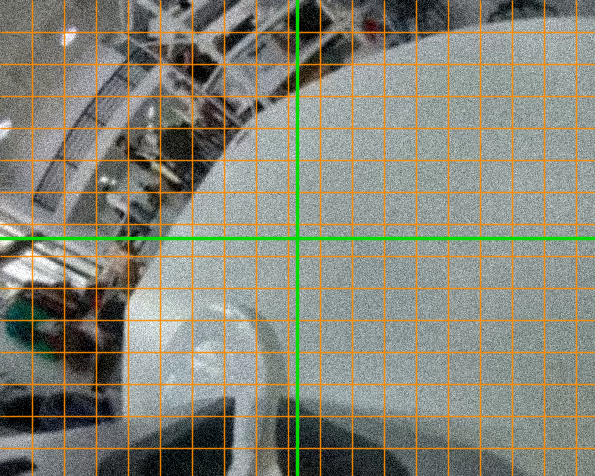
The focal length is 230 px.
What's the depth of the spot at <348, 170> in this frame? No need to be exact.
199 mm

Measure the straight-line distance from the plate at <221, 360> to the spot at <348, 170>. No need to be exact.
186 mm

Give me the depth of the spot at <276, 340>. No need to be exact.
139 mm

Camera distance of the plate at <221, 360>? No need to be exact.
150 mm

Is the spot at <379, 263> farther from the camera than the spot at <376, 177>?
no

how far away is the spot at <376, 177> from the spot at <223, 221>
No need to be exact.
222 mm

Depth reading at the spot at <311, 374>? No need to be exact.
112 mm

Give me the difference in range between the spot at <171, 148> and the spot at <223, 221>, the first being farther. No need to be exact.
2214 mm

